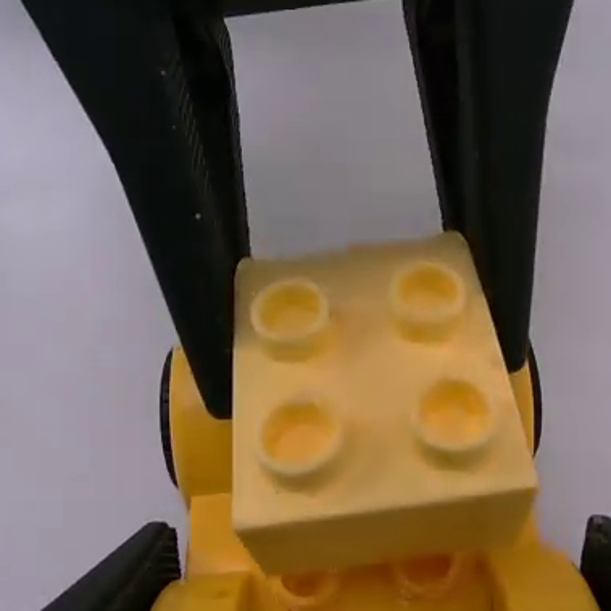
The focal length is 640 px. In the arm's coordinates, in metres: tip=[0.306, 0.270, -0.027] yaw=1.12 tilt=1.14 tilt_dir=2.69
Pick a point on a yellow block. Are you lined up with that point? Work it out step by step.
Yellow block: at (381, 439)
Where the gripper would land if it went straight down: (378, 558)
Error right in the picture ≈ 0.001 m
Error up in the picture ≈ 0.003 m
Picture right, in the arm's axes = (cos(yaw), sin(yaw)) = (cos(1.12), sin(1.12)) = (0.436, 0.900)
Picture up, in the arm's axes = (-sin(yaw), cos(yaw)) = (-0.900, 0.436)
Move = error right * picture right + error up * picture up = 0.001 * (0.436, 0.900) + 0.003 * (-0.900, 0.436) = (-0.002, 0.002) m
New position = tip + move = (0.306, 0.270) + (-0.002, 0.002) = (0.304, 0.272) m
Distance to move = sqrt((-0.002)^2 + 0.002^2) = 0.003 m
Lined up (within 0.02 m)? 0.003 < 0.02, so yes
